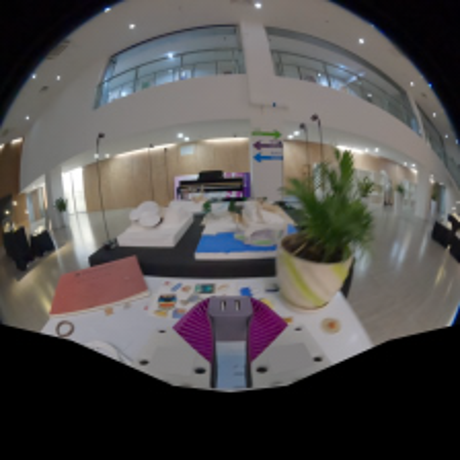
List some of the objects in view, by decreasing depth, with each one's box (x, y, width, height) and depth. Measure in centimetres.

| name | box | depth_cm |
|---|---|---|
| potted green plant | [357, 177, 19, 28] | 360.9 |
| directional arrow sign | [253, 152, 30, 10] | 324.6 |
| white pillow | [140, 212, 20, 16] | 88.5 |
| black microphone stand | [97, 133, 20, 118] | 82.1 |
| blue cloth | [195, 232, 82, 21] | 75.7 |
| small colorful card | [195, 283, 21, 11] | 48.5 |
| red book | [49, 257, 101, 59] | 45.9 |
| small colorful card | [158, 294, 19, 16] | 42.6 |
| small colorful card | [172, 308, 15, 10] | 38.8 |
| round beige coaster | [320, 318, 21, 15] | 31.2 |
| potted green plant | [277, 150, 97, 160] | 28.0 |

